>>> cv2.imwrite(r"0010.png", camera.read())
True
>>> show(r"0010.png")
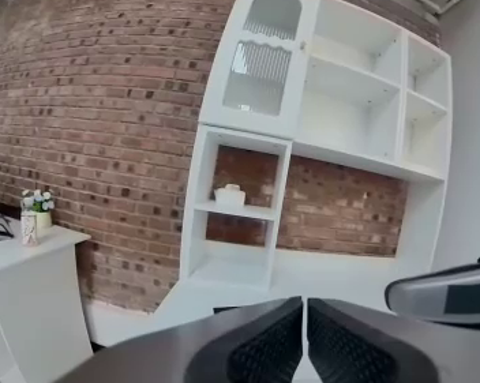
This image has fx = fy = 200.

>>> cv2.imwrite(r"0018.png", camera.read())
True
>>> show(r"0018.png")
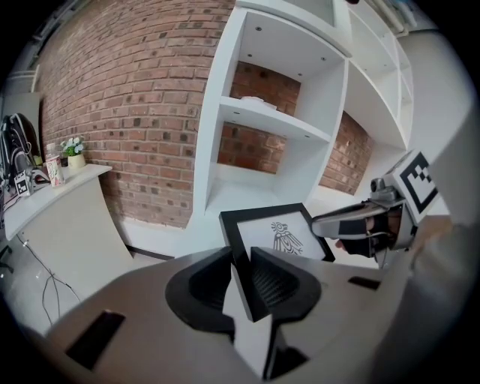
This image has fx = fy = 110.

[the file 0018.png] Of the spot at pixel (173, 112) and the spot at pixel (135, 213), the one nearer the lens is the spot at pixel (173, 112).
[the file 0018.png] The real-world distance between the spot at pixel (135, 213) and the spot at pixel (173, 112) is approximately 67.5cm.
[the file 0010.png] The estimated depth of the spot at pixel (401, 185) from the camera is 89.1cm.
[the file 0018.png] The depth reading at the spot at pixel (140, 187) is 53.1cm.
